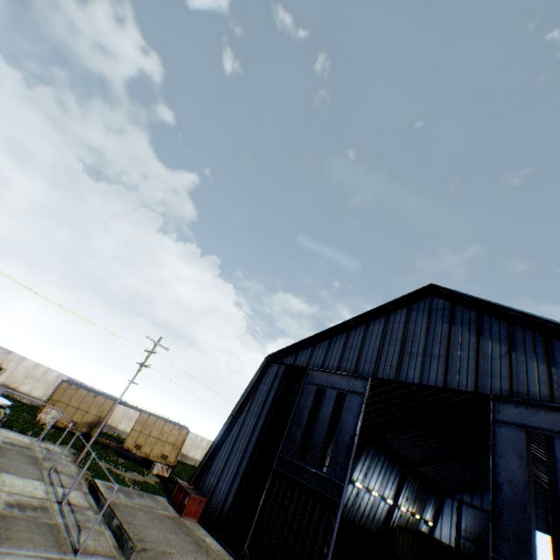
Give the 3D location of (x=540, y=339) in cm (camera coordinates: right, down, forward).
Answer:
(1172, 266, 1260)

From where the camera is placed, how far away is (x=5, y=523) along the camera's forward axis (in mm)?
9703

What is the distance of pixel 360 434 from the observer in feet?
102

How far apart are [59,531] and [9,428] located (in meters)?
13.8

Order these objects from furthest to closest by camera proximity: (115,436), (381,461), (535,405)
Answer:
(381,461) → (115,436) → (535,405)

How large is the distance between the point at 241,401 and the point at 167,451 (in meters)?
12.3

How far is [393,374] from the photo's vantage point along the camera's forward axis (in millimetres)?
15664

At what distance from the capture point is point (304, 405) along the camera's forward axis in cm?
1772

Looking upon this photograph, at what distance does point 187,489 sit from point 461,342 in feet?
60.1

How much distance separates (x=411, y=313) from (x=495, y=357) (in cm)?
489

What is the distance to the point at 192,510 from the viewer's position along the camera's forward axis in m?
16.8

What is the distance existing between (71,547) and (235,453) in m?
10.0

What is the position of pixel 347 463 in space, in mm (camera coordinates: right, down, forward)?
(3408, 9212, 14070)

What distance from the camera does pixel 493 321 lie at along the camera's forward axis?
1426 centimetres

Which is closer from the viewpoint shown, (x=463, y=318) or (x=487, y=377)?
(x=487, y=377)

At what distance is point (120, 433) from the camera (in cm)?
3366

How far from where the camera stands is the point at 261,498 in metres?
16.3

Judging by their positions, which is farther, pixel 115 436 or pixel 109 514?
pixel 115 436

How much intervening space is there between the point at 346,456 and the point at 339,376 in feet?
14.3

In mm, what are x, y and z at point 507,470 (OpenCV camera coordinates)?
(8567, 7153, 10523)

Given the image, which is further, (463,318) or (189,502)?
(189,502)

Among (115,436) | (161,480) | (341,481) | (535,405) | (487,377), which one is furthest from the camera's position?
(115,436)

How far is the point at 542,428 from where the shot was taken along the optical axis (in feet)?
35.0
